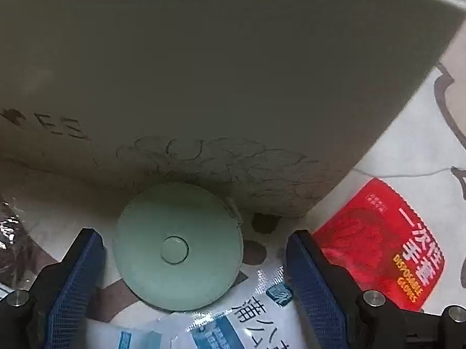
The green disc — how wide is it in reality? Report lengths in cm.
4.8 centimeters.
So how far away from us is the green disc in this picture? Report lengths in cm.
11.2 centimeters.
